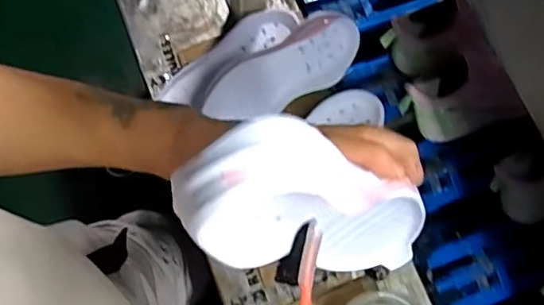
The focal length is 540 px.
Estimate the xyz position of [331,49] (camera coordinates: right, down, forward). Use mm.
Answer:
(76, -132, 694)

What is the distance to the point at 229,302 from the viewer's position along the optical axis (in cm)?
64.6

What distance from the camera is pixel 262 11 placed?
697mm

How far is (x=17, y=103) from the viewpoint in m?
0.376

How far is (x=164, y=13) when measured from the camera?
742 mm

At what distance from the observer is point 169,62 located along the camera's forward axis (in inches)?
28.56

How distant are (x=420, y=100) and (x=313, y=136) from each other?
49.4 centimetres

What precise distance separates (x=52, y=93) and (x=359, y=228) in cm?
24.2

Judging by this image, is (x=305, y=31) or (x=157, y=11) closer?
(x=305, y=31)

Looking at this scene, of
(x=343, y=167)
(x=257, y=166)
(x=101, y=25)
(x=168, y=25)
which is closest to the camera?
(x=257, y=166)

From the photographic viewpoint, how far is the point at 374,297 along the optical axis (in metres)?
0.615

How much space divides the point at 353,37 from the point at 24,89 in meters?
0.435

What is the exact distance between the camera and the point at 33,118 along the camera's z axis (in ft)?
1.229

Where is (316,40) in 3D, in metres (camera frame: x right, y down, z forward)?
(0.056, -0.142, 0.685)

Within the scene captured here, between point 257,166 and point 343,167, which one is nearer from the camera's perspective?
point 257,166

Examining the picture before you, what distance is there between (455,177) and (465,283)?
14.1 cm

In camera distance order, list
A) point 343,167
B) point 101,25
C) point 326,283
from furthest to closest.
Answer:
point 101,25 > point 326,283 > point 343,167

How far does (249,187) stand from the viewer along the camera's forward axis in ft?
0.763

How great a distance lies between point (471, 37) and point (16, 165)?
56.9 centimetres

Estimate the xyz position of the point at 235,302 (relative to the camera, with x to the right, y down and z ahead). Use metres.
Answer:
(-0.043, 0.179, 0.644)

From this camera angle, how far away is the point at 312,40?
2.240 feet

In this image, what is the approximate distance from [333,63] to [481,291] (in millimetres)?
349

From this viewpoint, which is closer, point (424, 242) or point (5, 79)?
point (5, 79)
